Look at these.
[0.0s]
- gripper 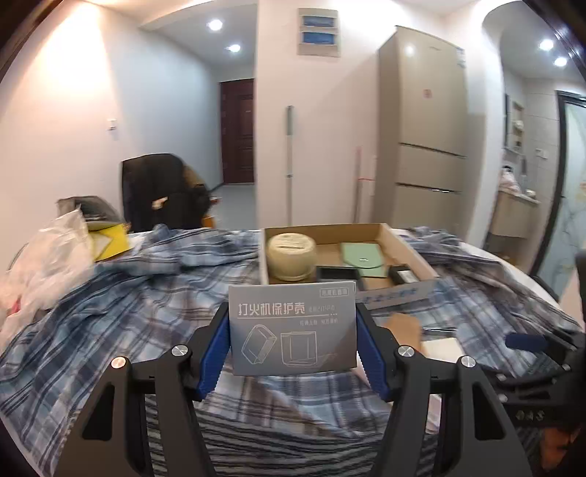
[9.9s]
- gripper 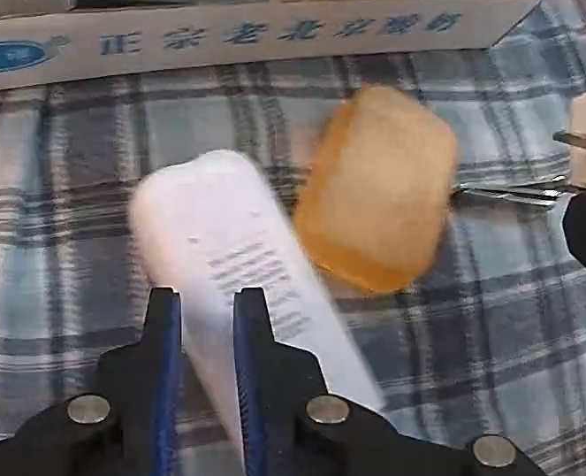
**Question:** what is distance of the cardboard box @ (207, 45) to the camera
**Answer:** 16 cm

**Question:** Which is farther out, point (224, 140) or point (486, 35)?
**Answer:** Point (486, 35)

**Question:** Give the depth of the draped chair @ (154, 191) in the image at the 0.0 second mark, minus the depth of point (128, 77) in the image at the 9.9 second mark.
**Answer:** 109 cm

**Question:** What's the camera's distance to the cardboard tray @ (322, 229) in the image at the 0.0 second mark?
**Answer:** 41 cm

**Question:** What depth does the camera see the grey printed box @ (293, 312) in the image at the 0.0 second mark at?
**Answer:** 10 cm

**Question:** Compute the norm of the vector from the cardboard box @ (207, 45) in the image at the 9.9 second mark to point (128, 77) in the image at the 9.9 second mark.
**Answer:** 3 cm

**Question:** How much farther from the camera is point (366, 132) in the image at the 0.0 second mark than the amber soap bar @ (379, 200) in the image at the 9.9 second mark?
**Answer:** 136 cm

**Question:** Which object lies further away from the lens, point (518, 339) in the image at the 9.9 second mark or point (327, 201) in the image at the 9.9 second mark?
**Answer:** Point (518, 339) in the image at the 9.9 second mark

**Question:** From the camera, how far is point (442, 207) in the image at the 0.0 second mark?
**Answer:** 126 cm

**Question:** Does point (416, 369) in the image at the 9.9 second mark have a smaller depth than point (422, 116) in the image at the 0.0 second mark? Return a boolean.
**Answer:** True

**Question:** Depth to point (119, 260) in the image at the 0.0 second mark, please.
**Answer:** 27 cm

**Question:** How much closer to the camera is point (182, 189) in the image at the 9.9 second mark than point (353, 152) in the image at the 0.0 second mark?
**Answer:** 145 cm

